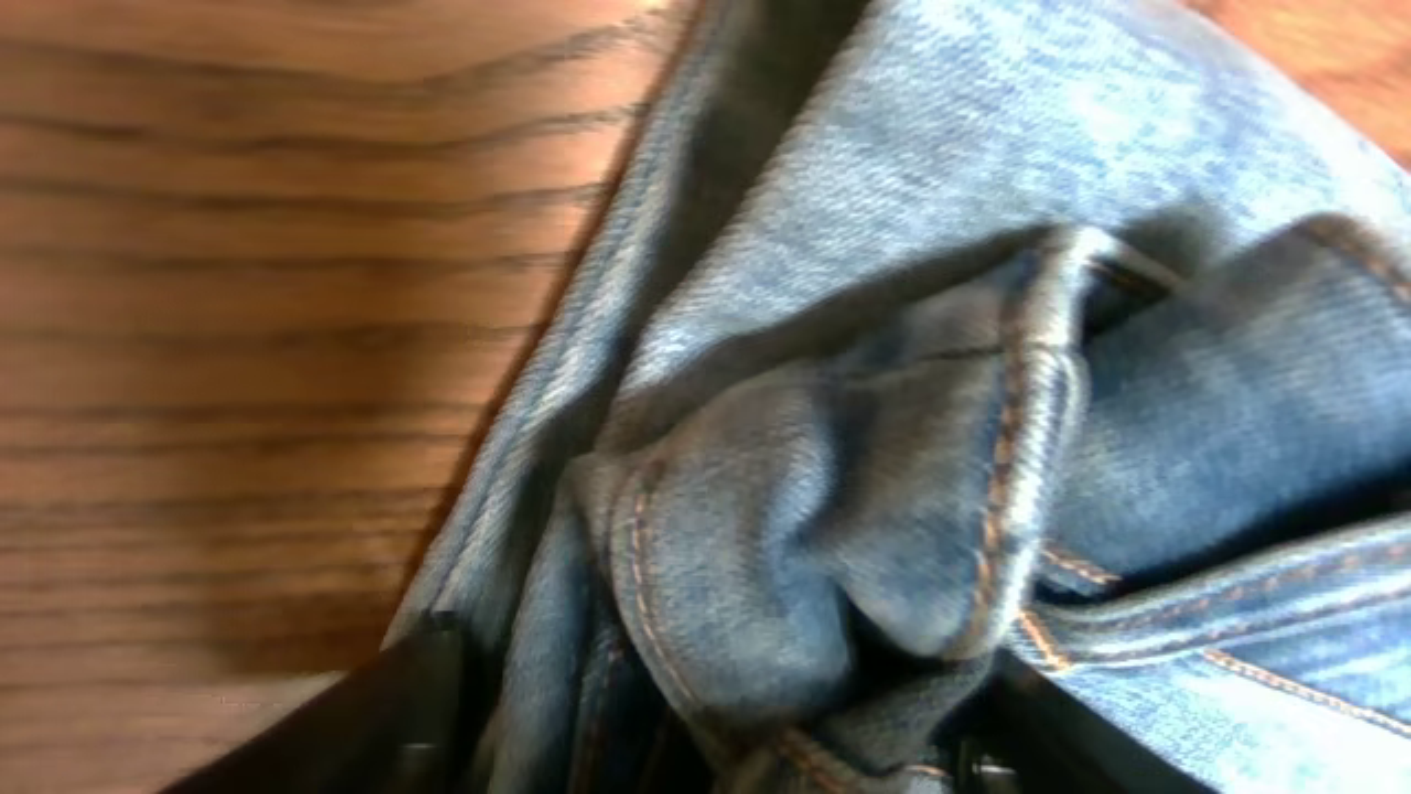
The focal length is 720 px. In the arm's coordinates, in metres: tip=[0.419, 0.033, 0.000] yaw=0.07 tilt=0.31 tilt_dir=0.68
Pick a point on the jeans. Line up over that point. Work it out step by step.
Jeans: at (957, 406)
Going straight down, the gripper lands at: (701, 653)
Error right in the image: about 0.021 m
Error up in the image: about 0.039 m
Image right, in the arm's axes = (cos(yaw), sin(yaw)) = (cos(0.07), sin(0.07)) = (0.998, 0.070)
Image up, in the arm's axes = (-sin(yaw), cos(yaw)) = (-0.070, 0.998)
Move = error right * image right + error up * image up = 0.021 * (0.998, 0.070) + 0.039 * (-0.070, 0.998) = (0.018, 0.040) m
New position = tip + move = (0.419, 0.033) + (0.018, 0.040) = (0.437, 0.073) m
Distance to move = sqrt(0.018^2 + 0.040^2) = 0.044 m
Lined up already (within 0.02 m)? 0.044 >= 0.02, so no
